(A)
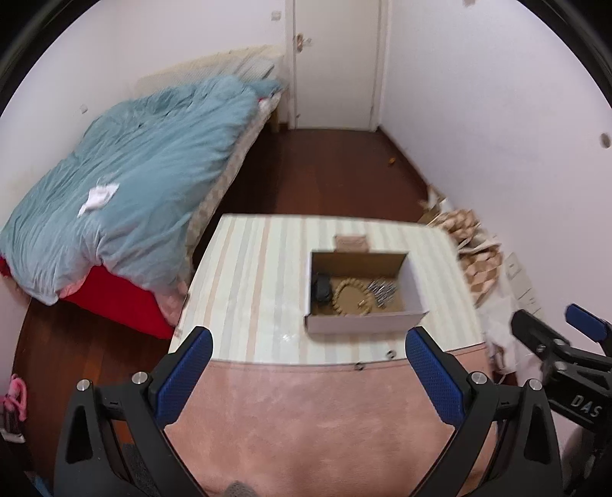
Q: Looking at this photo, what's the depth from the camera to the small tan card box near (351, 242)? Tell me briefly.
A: That's 49.7 centimetres.
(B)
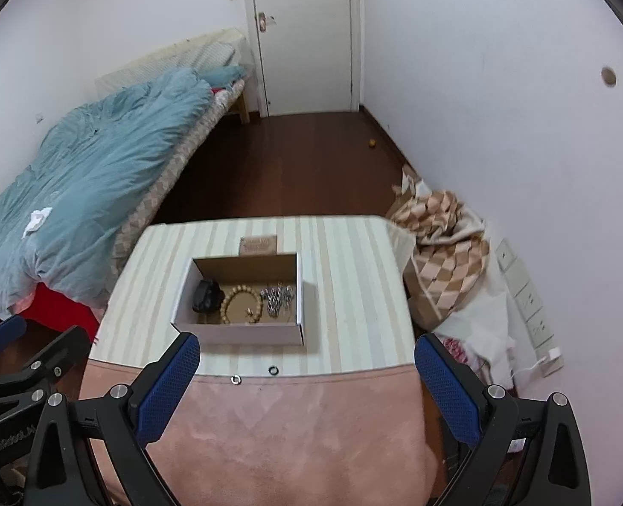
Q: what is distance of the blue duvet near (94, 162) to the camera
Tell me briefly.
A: About 62.0 centimetres.
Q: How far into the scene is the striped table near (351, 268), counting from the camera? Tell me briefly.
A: About 45.8 centimetres.
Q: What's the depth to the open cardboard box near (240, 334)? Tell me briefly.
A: Maybe 33.7 centimetres.
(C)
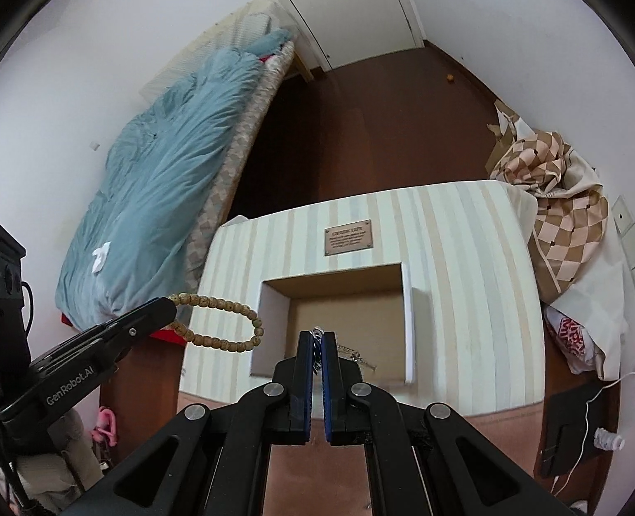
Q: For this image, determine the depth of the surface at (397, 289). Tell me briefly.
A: Somewhere near 30.5 centimetres.
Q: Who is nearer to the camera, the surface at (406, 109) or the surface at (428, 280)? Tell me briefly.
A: The surface at (428, 280) is nearer the lens.
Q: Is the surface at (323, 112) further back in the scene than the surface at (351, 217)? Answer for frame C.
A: yes
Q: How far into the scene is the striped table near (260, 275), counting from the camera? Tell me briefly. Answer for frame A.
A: Estimated at 44.1 centimetres.
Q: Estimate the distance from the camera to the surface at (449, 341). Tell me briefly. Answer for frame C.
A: Estimated at 25.2 centimetres.
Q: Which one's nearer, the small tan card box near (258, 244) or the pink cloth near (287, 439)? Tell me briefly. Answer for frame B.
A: The pink cloth sits closer.
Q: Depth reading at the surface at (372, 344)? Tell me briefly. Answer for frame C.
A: 28.9 centimetres from the camera.
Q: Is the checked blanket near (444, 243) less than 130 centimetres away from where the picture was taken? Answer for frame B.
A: yes
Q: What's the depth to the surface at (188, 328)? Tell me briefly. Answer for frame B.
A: 32.4 centimetres from the camera.
